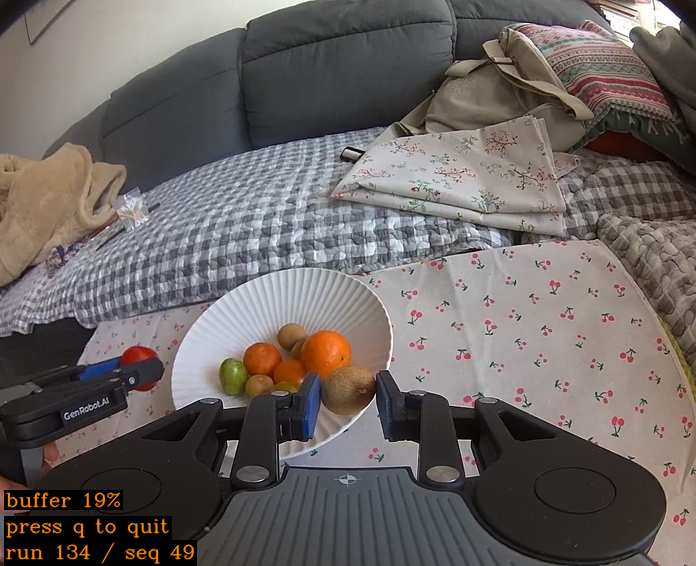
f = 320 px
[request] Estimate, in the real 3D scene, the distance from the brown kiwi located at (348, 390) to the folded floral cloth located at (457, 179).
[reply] 381 mm.
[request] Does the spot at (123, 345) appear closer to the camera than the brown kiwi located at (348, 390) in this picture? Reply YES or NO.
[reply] NO.
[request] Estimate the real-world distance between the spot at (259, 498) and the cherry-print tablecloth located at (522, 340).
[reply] 286 mm.
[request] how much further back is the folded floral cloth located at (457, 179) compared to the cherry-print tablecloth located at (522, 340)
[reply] 139 mm.
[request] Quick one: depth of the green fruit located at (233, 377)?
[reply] 274 mm.
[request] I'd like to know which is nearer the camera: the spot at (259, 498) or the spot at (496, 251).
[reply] The spot at (259, 498).
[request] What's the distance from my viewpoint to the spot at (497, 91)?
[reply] 478 mm.
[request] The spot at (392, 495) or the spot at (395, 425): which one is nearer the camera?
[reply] The spot at (392, 495).
